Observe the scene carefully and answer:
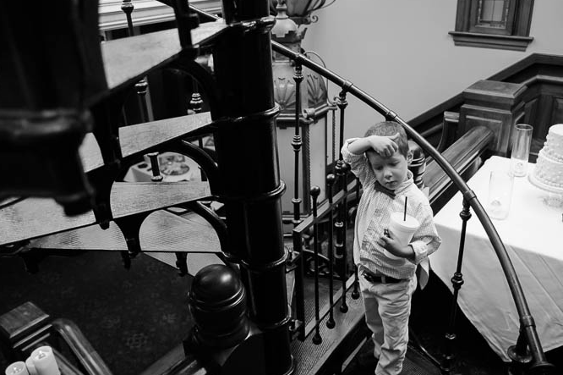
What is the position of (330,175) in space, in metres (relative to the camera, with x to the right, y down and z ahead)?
(0.17, -0.04, 1.55)

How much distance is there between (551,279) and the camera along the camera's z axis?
67.0 inches

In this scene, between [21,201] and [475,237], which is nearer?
[21,201]

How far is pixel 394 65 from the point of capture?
175 inches

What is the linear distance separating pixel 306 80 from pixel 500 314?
1.61m

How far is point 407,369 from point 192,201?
1.30 metres

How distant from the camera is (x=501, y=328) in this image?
1.87m

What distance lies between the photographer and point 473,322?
1.94 m

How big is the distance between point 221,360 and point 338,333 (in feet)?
3.74

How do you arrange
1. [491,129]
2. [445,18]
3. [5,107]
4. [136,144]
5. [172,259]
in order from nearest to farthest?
[5,107], [136,144], [172,259], [491,129], [445,18]

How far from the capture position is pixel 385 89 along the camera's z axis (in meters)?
4.58

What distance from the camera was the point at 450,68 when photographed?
408cm

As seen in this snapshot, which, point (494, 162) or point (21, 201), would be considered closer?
point (21, 201)

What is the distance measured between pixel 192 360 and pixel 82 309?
7.91 ft

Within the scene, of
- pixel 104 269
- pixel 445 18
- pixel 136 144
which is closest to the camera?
pixel 136 144

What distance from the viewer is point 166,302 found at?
3001 millimetres

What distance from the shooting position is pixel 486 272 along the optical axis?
1.84m

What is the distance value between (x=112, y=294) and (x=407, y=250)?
2315 mm

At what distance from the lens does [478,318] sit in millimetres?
1924

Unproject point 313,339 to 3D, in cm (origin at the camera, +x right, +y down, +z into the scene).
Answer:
(13, 60, 183)

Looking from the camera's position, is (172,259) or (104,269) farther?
(104,269)

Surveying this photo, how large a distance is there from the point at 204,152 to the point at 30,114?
550 mm

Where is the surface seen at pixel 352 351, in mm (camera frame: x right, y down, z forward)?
(308, 713, 1998)
